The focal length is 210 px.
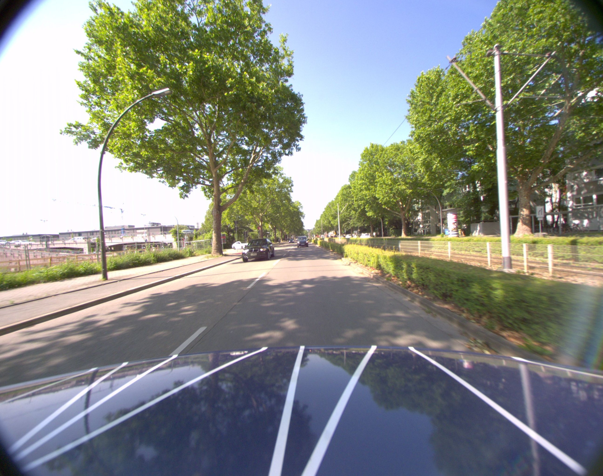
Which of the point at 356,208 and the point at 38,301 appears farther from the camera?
the point at 356,208

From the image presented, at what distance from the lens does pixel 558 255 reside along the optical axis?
8.20 meters

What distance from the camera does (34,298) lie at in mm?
7155

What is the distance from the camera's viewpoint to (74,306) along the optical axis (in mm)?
6102

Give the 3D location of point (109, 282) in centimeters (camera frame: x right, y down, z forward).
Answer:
(-880, 190, 963)

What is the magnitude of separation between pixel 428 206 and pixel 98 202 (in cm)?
5386

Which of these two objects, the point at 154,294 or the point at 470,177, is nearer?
the point at 154,294

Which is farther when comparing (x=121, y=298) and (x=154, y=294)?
(x=154, y=294)

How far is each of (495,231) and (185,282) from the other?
3801 cm

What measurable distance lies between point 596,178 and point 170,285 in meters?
46.0

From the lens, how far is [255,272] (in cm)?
1090

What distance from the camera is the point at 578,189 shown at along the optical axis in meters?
25.2

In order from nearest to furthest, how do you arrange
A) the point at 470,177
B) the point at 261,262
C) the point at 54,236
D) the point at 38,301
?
the point at 38,301
the point at 261,262
the point at 470,177
the point at 54,236

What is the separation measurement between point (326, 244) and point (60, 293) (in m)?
20.9

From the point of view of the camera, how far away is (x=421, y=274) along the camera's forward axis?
4775 millimetres

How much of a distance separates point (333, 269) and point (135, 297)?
27.3 ft

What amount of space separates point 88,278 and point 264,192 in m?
30.0

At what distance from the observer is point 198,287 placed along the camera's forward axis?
8315mm

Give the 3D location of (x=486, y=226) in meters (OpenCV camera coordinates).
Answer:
(25.70, -1.87, 29.65)

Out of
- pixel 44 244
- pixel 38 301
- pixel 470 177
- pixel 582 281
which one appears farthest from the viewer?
pixel 44 244

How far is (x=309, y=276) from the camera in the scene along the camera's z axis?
903cm

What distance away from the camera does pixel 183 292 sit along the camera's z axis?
7680mm

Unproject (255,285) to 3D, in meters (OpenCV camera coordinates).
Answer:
(-1.73, 1.64, 7.69)
